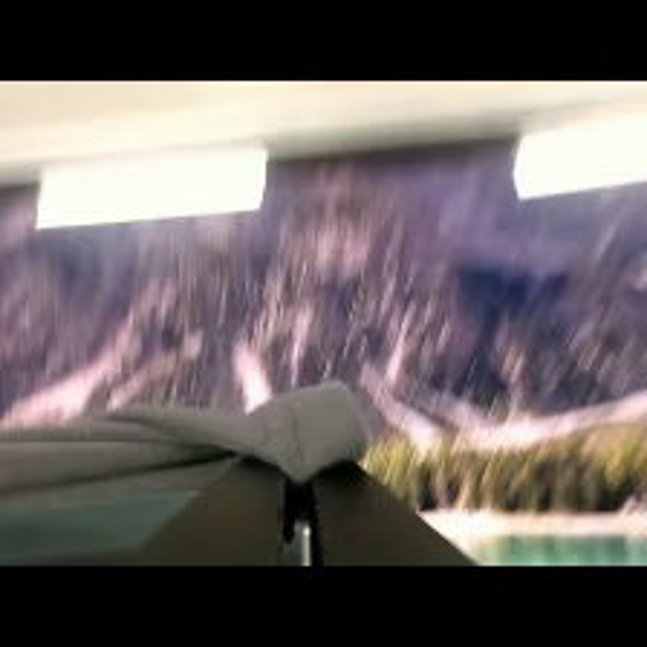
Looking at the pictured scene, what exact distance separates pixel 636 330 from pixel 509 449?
0.718 feet

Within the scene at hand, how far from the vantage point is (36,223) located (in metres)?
0.951

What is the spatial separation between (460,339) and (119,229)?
1.608 ft

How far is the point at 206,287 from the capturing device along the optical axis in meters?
0.856

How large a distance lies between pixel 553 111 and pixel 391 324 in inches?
15.59

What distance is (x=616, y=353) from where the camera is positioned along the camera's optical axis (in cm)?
74.4

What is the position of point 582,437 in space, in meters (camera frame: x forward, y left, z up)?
(0.694, -0.316, -0.082)

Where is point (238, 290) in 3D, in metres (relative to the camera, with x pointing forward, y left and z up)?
(0.849, 0.054, 0.089)

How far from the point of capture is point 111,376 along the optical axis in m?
0.791

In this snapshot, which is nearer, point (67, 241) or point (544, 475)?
point (544, 475)

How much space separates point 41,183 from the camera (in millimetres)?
992

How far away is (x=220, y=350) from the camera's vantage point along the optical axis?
798 mm

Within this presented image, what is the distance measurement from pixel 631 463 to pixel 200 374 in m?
0.470

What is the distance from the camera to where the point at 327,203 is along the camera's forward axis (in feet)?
3.016

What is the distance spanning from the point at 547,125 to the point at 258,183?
0.405m

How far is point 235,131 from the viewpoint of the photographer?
0.962 metres

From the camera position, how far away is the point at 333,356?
2.555ft

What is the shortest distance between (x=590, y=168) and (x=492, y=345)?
0.984 feet

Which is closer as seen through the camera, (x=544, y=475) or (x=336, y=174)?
(x=544, y=475)

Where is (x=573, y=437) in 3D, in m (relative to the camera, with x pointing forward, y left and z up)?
(0.695, -0.307, -0.082)
